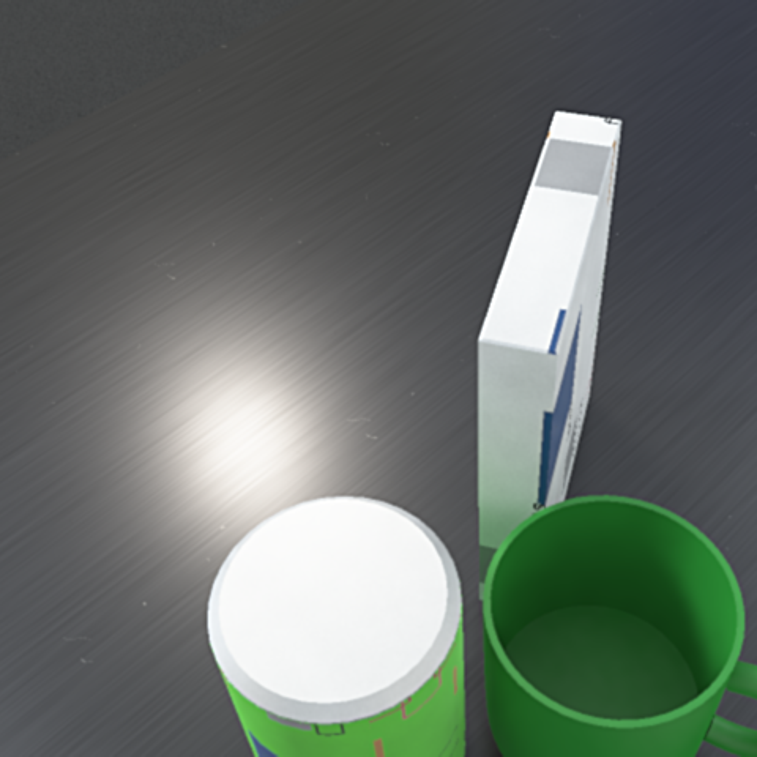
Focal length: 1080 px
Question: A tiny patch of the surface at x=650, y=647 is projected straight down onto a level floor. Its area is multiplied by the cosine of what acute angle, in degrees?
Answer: 0°

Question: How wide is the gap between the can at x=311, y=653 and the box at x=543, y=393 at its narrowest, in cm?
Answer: 3.6 centimetres

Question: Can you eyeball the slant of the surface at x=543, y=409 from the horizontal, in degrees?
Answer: 90°

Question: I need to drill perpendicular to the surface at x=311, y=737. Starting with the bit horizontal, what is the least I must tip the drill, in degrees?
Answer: 0°

